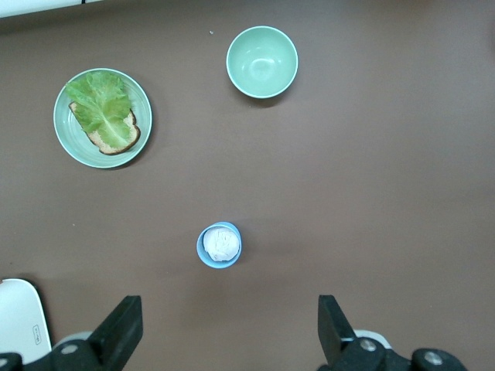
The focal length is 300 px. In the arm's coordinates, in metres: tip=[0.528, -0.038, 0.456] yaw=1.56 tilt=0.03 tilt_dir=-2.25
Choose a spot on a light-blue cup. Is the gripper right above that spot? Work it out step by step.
Light-blue cup: at (203, 255)
Where the gripper would land: (250, 203)
Error right in the image ≈ -0.084 m
Error up in the image ≈ -0.083 m
Image right, in the arm's axes = (cos(yaw), sin(yaw)) = (cos(1.56), sin(1.56)) = (0.011, 1.000)
Image up, in the arm's axes = (-sin(yaw), cos(yaw)) = (-1.000, 0.011)
Move = error right × image right + error up × image up = -0.084 × (0.011, 1.000) + (-0.083) × (-1.000, 0.011) = (0.082, -0.085) m
New position = tip + move = (0.528, -0.038) + (0.082, -0.085) = (0.610, -0.123) m
Distance to move = √(0.082² + (-0.085)²) = 0.118 m
Lined up (within 0.02 m)? 0.118 ≥ 0.02, so no
